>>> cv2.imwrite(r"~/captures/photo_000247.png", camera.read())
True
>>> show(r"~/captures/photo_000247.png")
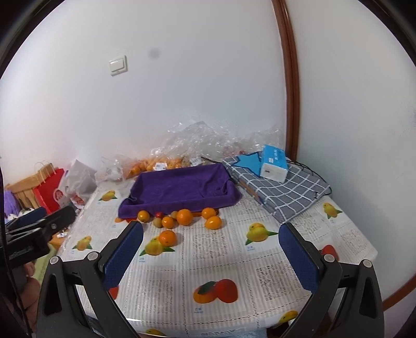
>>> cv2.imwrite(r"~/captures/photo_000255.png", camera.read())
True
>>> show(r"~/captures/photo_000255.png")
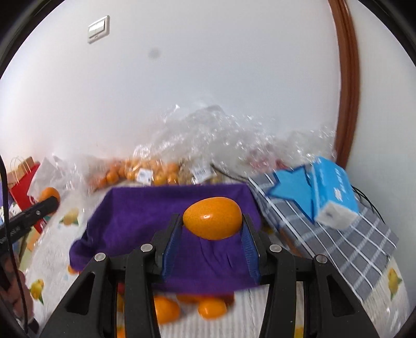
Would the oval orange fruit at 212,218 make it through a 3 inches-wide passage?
Yes
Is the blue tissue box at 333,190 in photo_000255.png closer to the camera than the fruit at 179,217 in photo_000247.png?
Yes
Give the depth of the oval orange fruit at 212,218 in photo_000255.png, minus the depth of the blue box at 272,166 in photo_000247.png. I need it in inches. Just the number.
-15.2
